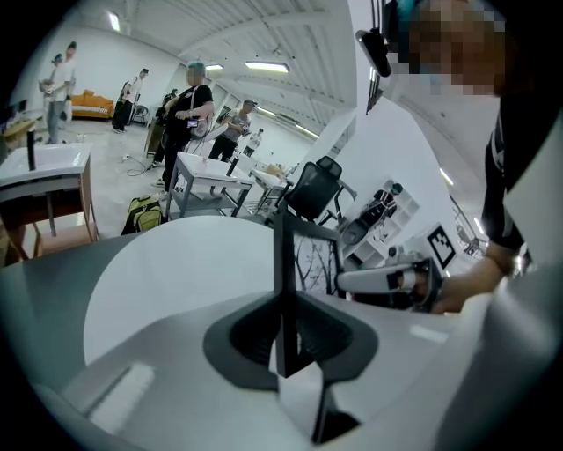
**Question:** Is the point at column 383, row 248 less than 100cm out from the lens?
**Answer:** no

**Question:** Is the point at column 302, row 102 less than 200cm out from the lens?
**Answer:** no

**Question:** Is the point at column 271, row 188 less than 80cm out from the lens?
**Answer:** no

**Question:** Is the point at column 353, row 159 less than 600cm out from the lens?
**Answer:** yes

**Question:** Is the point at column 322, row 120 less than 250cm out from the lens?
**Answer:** no

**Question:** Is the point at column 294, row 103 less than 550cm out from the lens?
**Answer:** yes

